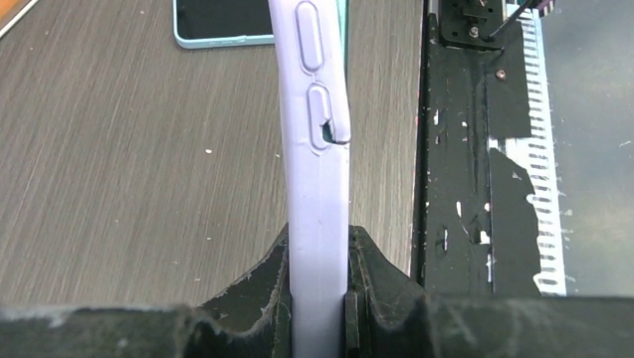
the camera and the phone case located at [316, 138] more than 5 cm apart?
yes

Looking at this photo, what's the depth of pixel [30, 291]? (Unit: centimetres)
approximately 34.2 cm

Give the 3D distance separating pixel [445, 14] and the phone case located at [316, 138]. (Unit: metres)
approximately 0.435 m

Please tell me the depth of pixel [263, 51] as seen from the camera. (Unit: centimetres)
approximately 43.7 cm

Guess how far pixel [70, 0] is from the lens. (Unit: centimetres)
approximately 44.4 cm

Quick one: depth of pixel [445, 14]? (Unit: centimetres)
approximately 45.6 cm

